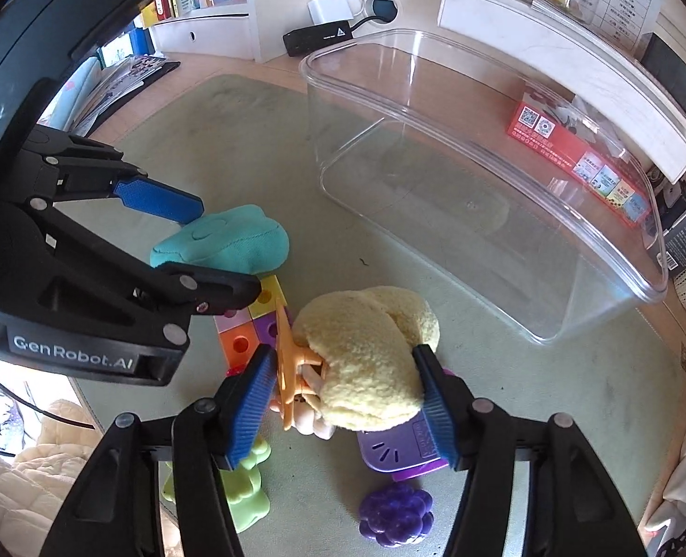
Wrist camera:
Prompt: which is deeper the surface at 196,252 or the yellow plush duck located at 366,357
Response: surface at 196,252

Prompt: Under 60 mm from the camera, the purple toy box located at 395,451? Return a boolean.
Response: false

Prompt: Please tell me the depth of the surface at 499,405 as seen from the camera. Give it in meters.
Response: 0.143

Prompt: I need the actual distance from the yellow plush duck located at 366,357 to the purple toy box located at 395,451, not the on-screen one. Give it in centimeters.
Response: 5.3

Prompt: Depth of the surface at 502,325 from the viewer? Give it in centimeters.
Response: 16.4

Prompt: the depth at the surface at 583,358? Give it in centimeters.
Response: 15.3

